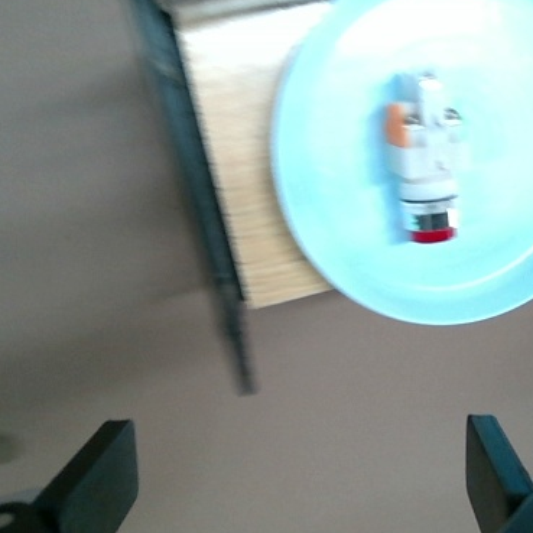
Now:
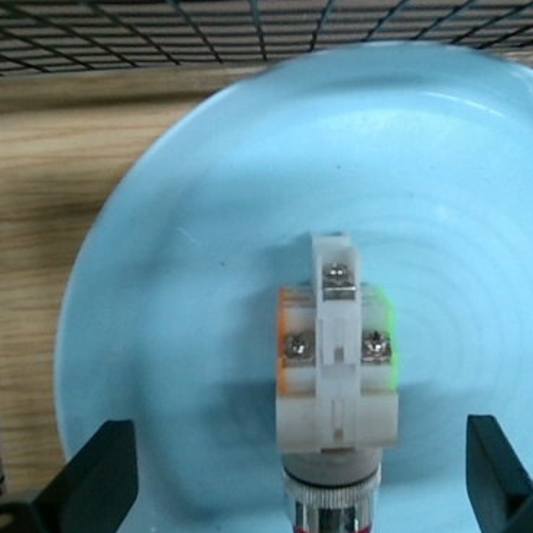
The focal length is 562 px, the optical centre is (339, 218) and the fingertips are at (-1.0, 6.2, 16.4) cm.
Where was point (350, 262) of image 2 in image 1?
[432, 71]
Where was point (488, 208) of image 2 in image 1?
[500, 47]
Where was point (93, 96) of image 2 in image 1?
[266, 3]
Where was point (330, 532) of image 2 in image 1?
[437, 228]
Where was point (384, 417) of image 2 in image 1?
[462, 155]
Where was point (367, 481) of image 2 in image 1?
[453, 199]
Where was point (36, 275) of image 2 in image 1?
[243, 118]
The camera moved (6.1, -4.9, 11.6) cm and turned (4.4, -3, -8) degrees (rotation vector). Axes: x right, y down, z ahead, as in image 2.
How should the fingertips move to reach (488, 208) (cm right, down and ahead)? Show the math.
In image 1: (500, 47)
Lens distortion: small
With the camera's turn undone = (500, 47) rotated by (-4.4, 3, 8) degrees = (548, 116)
Shift in y = 116 - 208 = -92 px
Pixels from centre = 116 - 218 = -102 px
Depth = (focal length · move down - pixels from centre · move ahead) / shift = (562 · (-4.9) - (-102) · 11.6) / (-92) = (-2753.8 - (-1183.2)) / (-92) = -1570.6 / (-92) = 17.1 cm
Right of the camera = (x - centre x) · depth / focal length = (488 - 339) · 17.1 / 562 = 4.5 cm
Down from the camera = (y - centre y) · depth / focal length = (208 - 218) · 17.1 / 562 = -0.3 cm
Offset = (right, down, depth) - fingertips = (4.5, -0.3, 17.1) - (-1.0, 6.2, 16.4) = (5.5, -6.5, 0.7) cm
Between the fingers? no
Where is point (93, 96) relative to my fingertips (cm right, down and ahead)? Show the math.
In image 1: (266, 3)
Lens distortion: small
With the camera's turn undone = (266, 3) rotated by (-4.4, 3, 8) degrees = (324, 46)
Shift in x = 324 - 93 = 231 px
Pixels from centre = 324 - 339 = -15 px
Depth = (focal length · move right - pixels from centre · move ahead) / shift = (562 · 6.1 - (-15) · 11.6) / 231 = (3428.2 - (-174)) / 231 = 3602.2 / 231 = 15.6 cm
Right of the camera = (x - centre x) · depth / focal length = (93 - 339) · 15.6 / 562 = -6.8 cm
Down from the camera = (y - centre y) · depth / focal length = (96 - 218) · 15.6 / 562 = -3.4 cm
Offset = (right, down, depth) - fingertips = (-6.8, -3.4, 15.6) - (-1.0, 6.2, 16.4) = (-5.8, -9.6, -0.8) cm
Between the fingers? no
